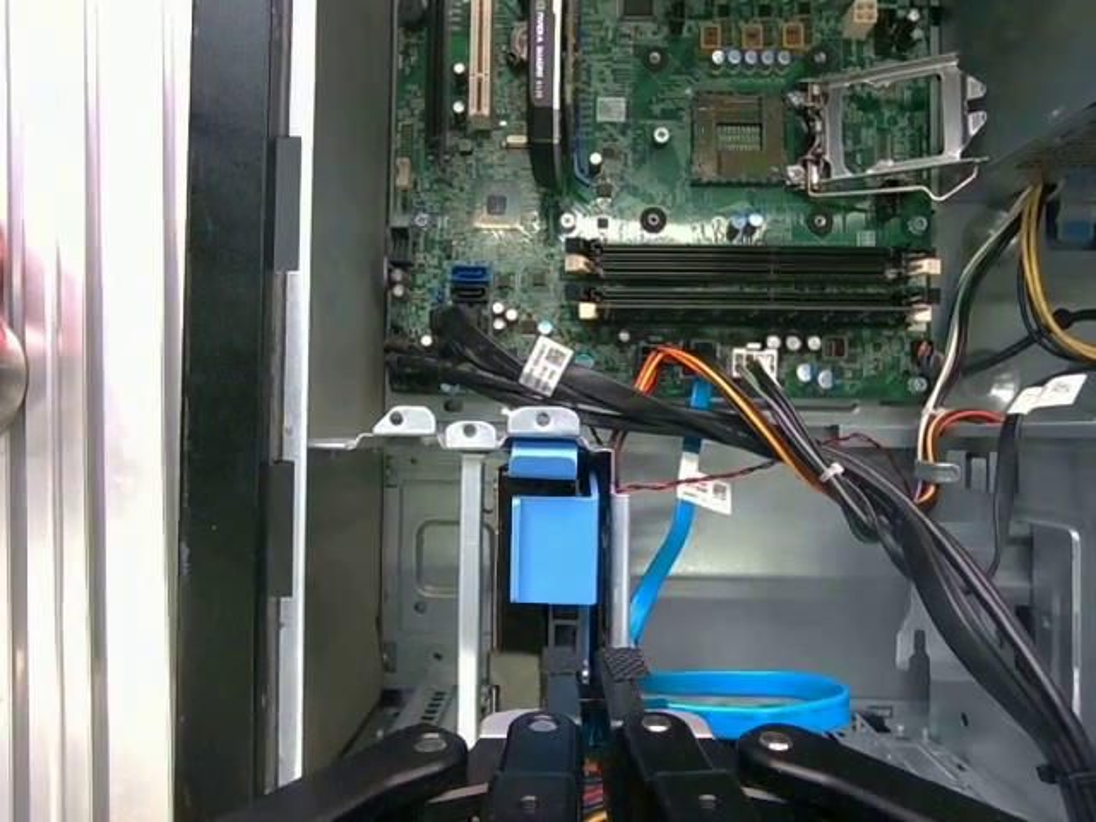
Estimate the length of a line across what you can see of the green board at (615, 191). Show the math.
True size ≈ 24.2 cm
Endpoints: (395, 184), (927, 203)
Size in pixels = √((927 − 395)² + (203 − 184)²) = 532 px
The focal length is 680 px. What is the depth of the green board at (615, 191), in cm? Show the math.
Distance from the camera = focal length × true size / size in pixels = 680 × 24.2 / 532 = 30.9 cm
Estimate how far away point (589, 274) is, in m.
0.30
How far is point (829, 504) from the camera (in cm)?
32.2
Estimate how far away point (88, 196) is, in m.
0.34
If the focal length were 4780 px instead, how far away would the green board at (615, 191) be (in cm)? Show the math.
Distance from the camera = focal length × true size / size in pixels = 4780 × 24.2 / 532 = 217.4 cm
